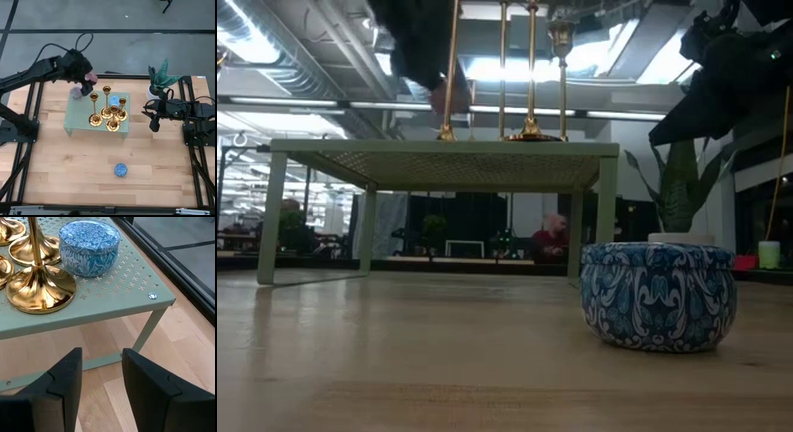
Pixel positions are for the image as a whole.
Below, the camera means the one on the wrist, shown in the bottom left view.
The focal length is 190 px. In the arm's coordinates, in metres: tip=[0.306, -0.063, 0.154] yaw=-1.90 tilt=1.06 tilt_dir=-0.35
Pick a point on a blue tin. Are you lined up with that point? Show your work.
Blue tin: pixel (88, 248)
Spot straight below the gripper: (88, 427)
Gap right in the picture ≈ -0.009 m
Gap up in the picture ≈ 0.111 m
Picture right, in the arm's axes = (cos(yaw), sin(yaw)) = (cos(-1.90), sin(-1.90)) = (-0.323, -0.946)
Picture up, in the arm's axes = (-sin(yaw), cos(yaw)) = (0.946, -0.323)
Move = gap right × picture right + gap up × picture up = -0.009 × (-0.323, -0.946) + 0.111 × (0.946, -0.323) = (0.108, -0.027) m
Goal = tip + move = (0.306, -0.063) + (0.108, -0.027) = (0.414, -0.090) m
Distance to move = √(0.108² + (-0.027)²) = 0.111 m
Lined up (within 0.02 m)? 0.111 ≥ 0.02, so no
